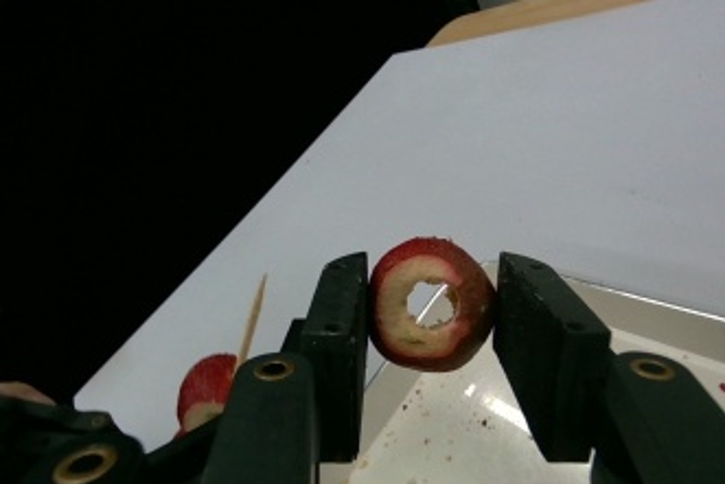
The camera is separated from the cored fruit at column 434, row 347 by 83 millimetres.
The real width of the cored fruit at column 434, row 347 is roughly 23 millimetres.
